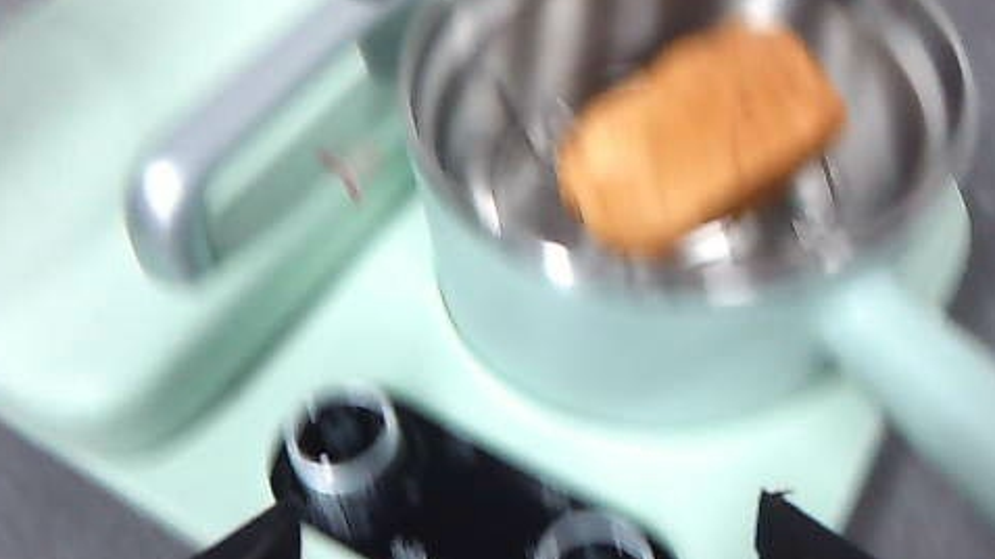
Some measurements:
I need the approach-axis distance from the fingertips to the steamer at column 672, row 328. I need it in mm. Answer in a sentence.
The fingertips would come level with the steamer at column 672, row 328 after a forward move of 117 mm.
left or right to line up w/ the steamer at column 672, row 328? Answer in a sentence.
Compared with the jaws, the steamer at column 672, row 328 is off to the right.
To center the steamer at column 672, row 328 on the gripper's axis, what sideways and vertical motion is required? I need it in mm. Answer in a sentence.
To line the gripper up with the steamer at column 672, row 328 in its own frame, it should move 37 mm right and 21 mm down.
